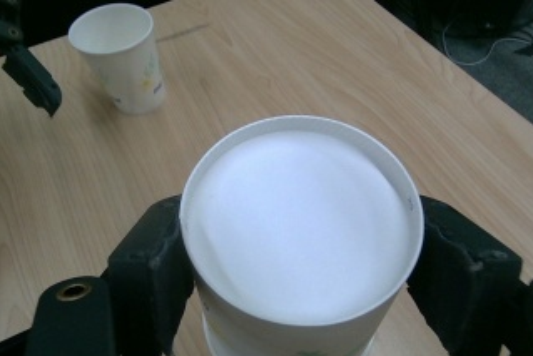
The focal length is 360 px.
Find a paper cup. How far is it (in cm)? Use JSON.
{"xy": [299, 214], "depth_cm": 8.1}
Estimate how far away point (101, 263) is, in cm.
28.8
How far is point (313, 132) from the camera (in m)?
0.092
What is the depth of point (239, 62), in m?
0.407
